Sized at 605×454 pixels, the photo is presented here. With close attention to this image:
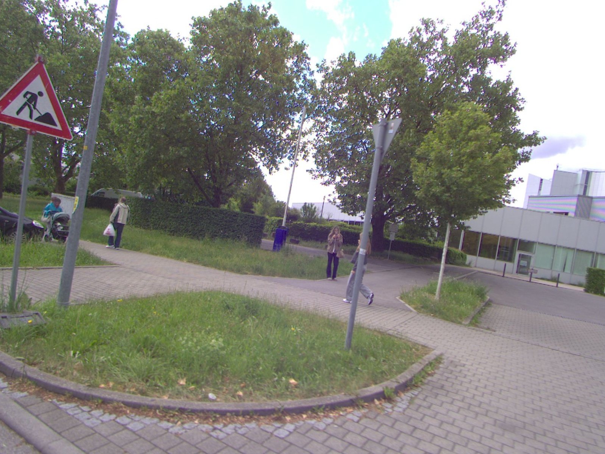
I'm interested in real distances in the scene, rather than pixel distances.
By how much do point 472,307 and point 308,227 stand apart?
2107cm

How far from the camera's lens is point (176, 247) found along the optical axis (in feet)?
45.9

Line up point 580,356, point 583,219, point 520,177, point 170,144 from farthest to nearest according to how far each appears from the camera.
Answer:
point 583,219, point 520,177, point 170,144, point 580,356

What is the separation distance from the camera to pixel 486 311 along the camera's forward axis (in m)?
10.3

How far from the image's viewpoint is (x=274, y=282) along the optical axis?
33.9 feet

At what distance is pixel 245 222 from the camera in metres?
17.7

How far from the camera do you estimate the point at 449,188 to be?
9899 millimetres

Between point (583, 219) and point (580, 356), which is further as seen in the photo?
point (583, 219)

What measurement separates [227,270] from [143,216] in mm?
10438

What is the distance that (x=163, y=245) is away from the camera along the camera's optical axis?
14.4 meters

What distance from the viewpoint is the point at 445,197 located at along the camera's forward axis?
954cm

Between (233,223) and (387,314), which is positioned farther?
(233,223)

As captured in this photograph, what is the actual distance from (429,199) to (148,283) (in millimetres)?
7630

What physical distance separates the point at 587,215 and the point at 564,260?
11.6 m

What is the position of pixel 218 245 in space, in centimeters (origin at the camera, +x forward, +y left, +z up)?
(1578, 354, -77)

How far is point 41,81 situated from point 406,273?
15158 mm

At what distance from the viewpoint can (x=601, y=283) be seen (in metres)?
24.2

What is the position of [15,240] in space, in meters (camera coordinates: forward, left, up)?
(9.55, 7.33, -0.34)

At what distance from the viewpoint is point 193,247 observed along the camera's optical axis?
1446cm

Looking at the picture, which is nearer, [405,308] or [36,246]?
[405,308]

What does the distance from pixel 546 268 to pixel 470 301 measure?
29.8 meters

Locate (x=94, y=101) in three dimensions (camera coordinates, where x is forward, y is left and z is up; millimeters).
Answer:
(4746, 2613, 1512)

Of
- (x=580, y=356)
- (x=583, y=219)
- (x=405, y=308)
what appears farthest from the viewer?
(x=583, y=219)
